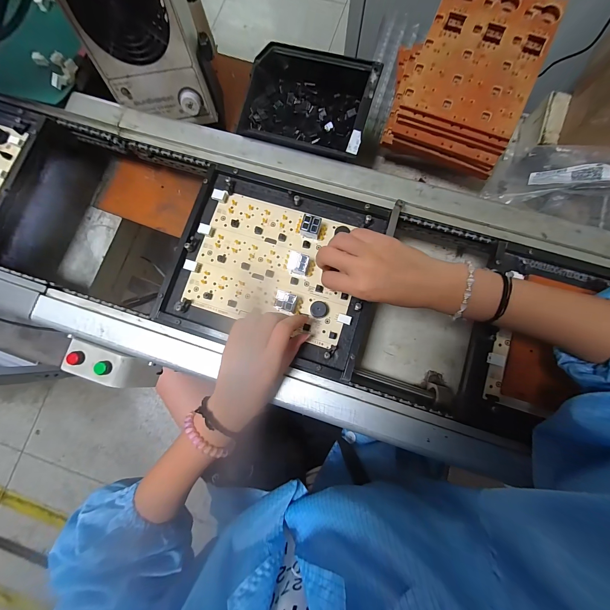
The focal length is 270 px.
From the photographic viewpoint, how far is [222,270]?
363 mm

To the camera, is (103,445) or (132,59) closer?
(132,59)

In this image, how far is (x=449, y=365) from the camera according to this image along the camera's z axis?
42.8 centimetres

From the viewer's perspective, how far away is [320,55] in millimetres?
370

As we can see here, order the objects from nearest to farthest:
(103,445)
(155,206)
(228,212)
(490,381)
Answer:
(490,381) < (228,212) < (155,206) < (103,445)

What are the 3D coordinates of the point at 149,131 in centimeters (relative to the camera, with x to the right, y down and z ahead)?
(-22.6, -25.2, 39.0)

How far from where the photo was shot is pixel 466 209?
346 mm

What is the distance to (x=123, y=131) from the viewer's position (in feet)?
1.283

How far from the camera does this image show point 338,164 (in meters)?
0.368

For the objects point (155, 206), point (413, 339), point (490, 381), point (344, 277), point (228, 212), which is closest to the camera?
point (344, 277)

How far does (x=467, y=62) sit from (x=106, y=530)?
70.8 cm

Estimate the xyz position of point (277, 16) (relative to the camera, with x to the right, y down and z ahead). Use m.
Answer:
(-0.122, -1.303, 1.212)

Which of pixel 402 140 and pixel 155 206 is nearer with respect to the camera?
pixel 402 140

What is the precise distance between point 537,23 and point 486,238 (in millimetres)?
273

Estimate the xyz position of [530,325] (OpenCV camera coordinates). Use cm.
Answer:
(26.0, 2.3, 30.9)

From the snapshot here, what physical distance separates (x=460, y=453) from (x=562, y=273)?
0.839 ft

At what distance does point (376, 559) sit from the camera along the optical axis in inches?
9.00

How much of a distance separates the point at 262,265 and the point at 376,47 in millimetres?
448

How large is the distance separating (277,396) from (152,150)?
1.314ft

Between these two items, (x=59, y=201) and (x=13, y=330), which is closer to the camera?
(x=59, y=201)

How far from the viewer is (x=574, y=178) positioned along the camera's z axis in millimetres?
343

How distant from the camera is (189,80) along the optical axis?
40.1cm

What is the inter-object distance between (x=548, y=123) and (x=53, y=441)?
161.5cm
